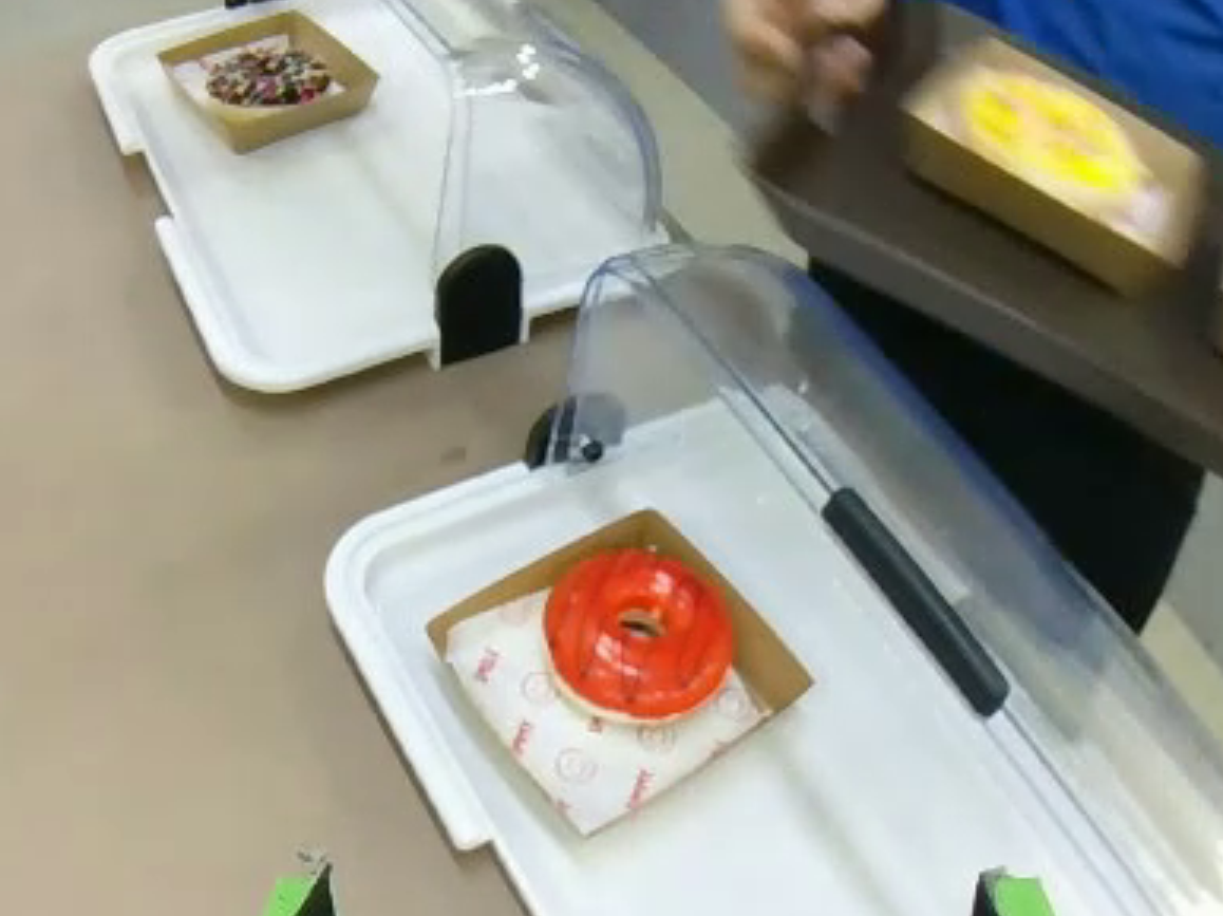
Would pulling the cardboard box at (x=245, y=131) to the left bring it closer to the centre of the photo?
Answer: No.
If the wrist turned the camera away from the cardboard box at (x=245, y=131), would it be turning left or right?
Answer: Right.
